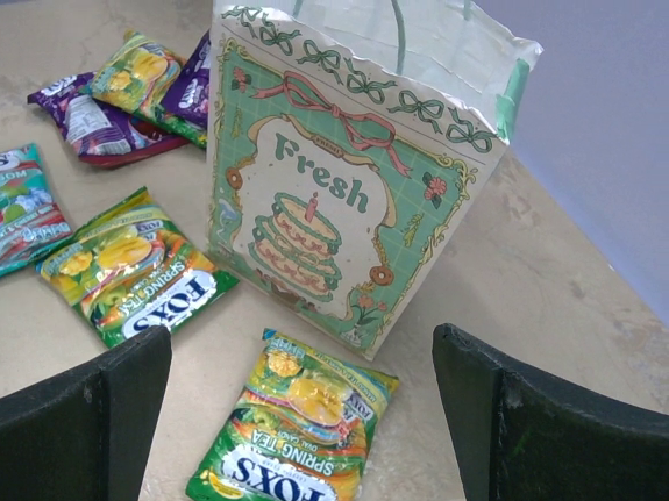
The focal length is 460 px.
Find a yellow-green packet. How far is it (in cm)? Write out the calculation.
Location: (297, 448)
Endpoints: (232, 413), (364, 468)
Span in pixels = sqrt((364 - 232)^2 + (468 - 413)^2) = 143 px
Real span ≈ 12.1 cm
Distance = focal length * real span / span in pixels = 460 * 12.1 / 143 = 38.9 cm
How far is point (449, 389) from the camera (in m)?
0.13
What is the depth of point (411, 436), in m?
0.42
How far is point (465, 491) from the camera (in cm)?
12.1
